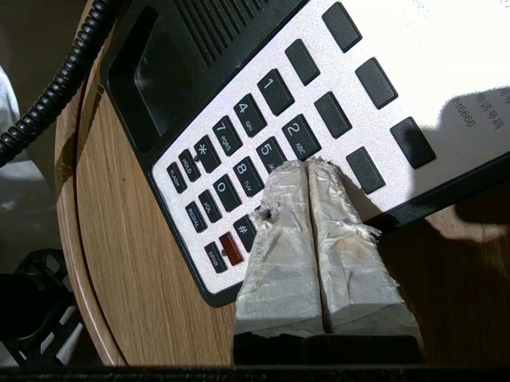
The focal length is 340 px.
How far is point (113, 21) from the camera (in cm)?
21.0
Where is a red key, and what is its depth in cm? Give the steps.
Pixel: (228, 244)
Opposite edges: (223, 235), (238, 263)
Size in pixels = sqrt((238 - 223)^2 + (263 - 235)^2) = 32 px
Real size ≈ 1.4 cm
Depth = focal length * real size / size in pixels = 340 * 1.4 / 32 = 14.9 cm
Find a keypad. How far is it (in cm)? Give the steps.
Pixel: (297, 131)
Opposite edges: (291, 120), (310, 154)
Size in pixels = sqrt((310 - 291)^2 + (154 - 120)^2) = 39 px
Real size ≈ 1.4 cm
Depth = focal length * real size / size in pixels = 340 * 1.4 / 39 = 12.2 cm
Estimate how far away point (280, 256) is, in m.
0.082
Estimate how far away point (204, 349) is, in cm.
22.2
